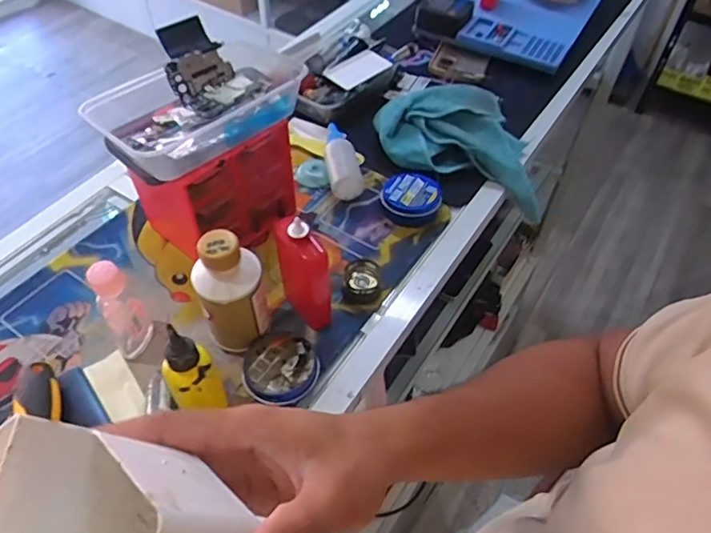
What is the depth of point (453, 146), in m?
0.62
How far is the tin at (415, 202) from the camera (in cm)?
59.5
